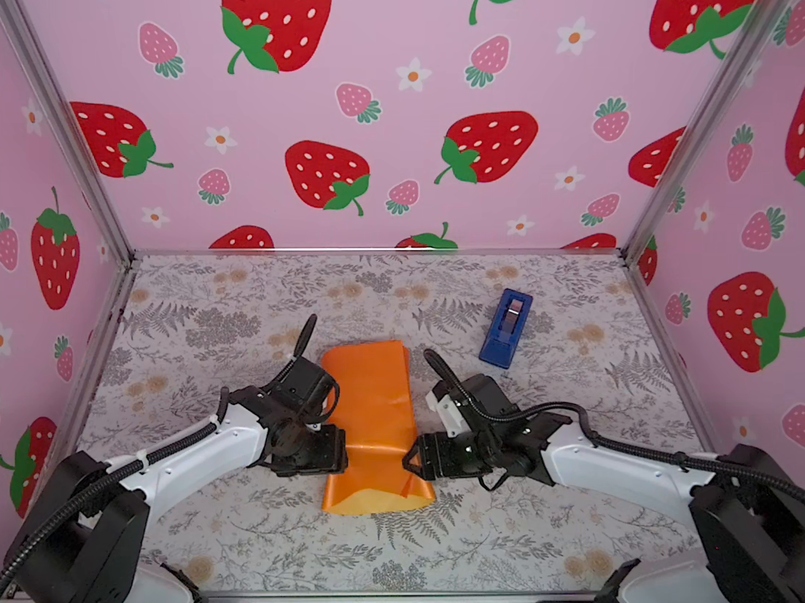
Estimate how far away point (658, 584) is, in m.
0.579
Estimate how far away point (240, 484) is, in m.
0.899
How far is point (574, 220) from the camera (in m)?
1.216
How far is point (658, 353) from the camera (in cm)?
107.3
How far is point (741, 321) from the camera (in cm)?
92.7
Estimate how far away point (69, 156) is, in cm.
103.1
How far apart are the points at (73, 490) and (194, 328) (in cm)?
67.6
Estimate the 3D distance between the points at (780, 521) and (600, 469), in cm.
15.0
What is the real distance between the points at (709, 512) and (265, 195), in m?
0.959
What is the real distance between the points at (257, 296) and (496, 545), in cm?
66.9
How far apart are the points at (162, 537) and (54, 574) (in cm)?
43.9
